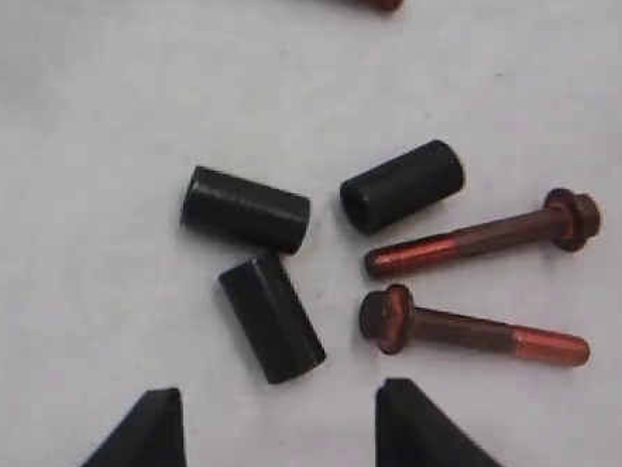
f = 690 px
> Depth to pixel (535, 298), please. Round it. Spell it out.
Twenty-two centimetres
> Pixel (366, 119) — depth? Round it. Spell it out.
Twenty-two centimetres
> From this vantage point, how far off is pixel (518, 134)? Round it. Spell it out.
Twenty-three centimetres
